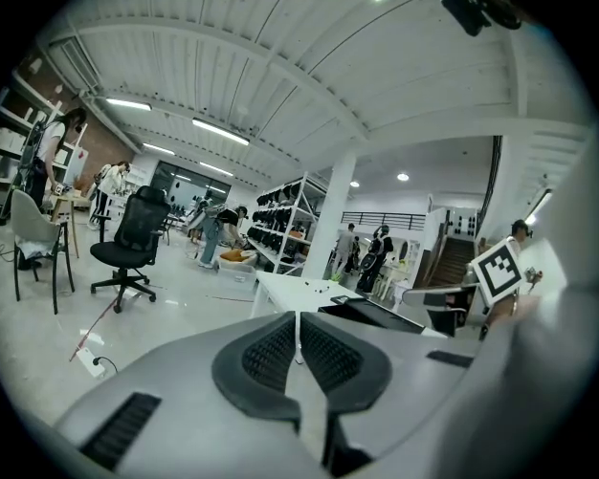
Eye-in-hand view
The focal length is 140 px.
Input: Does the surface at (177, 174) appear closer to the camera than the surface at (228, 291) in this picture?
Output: No.
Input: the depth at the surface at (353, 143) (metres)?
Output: 2.12 m.
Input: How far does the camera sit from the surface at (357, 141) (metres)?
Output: 2.06 m.
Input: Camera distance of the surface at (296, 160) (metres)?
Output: 3.48 m.
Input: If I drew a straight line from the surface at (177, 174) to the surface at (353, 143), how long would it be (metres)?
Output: 5.99 m.
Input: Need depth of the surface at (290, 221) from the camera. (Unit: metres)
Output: 2.05 m.
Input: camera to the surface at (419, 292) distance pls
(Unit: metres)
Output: 0.18 m.
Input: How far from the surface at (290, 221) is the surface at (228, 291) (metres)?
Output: 1.39 m.
